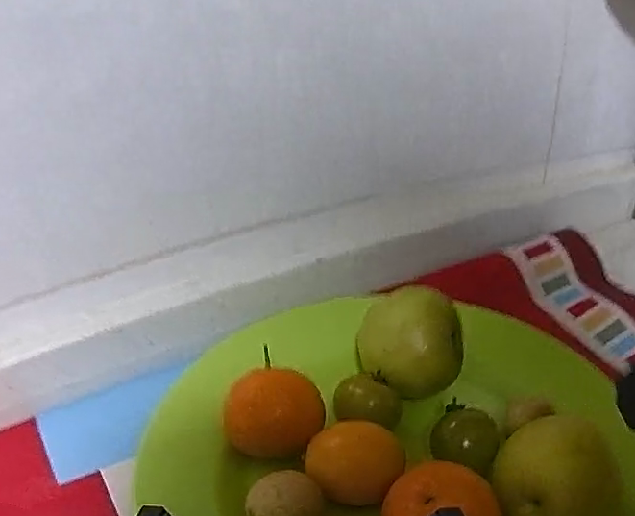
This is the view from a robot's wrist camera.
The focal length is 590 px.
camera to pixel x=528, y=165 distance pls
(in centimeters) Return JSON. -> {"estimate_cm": 38.7}
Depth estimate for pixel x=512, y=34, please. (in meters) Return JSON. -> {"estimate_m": 0.325}
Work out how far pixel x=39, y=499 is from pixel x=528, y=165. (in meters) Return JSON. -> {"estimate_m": 0.355}
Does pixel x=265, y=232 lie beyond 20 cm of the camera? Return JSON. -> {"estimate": true}
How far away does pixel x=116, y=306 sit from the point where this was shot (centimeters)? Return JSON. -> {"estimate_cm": 26.1}
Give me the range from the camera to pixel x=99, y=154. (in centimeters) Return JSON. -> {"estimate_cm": 23.4}
